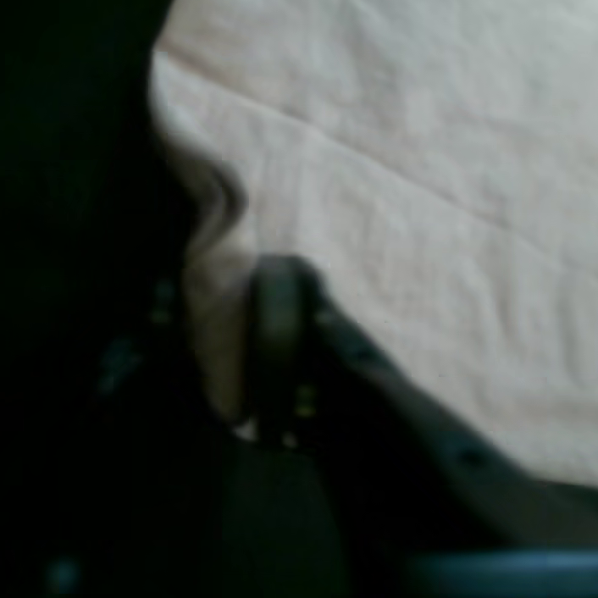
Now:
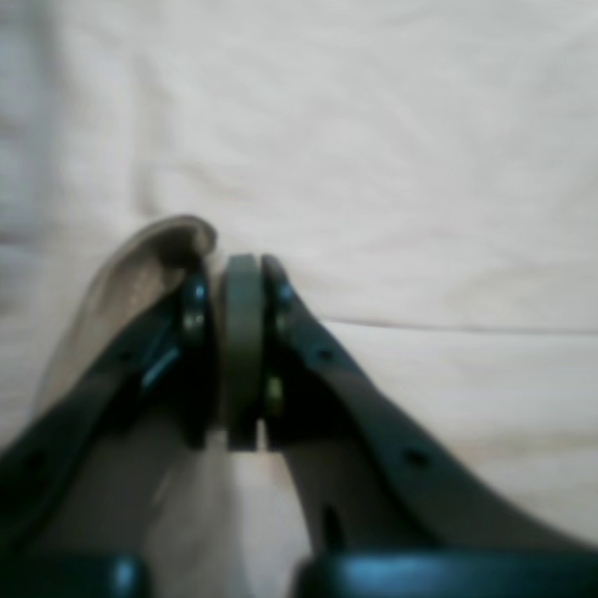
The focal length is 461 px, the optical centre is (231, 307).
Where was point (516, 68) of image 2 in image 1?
out of view
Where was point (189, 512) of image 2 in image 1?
out of view
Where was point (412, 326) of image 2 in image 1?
out of view
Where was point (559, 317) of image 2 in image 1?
out of view
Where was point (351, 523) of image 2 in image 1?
on the gripper
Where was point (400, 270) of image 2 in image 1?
out of view
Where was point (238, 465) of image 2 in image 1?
out of view
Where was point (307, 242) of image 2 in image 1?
out of view
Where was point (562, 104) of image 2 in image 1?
out of view
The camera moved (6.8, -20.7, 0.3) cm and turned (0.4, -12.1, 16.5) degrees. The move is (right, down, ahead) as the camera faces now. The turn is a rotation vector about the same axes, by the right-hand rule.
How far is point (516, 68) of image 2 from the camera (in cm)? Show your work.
In image 1: out of view, so can't triangulate
Depth: about 17.9 cm
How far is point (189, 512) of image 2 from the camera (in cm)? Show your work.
In image 1: out of view, so can't triangulate
Depth: about 13.2 cm
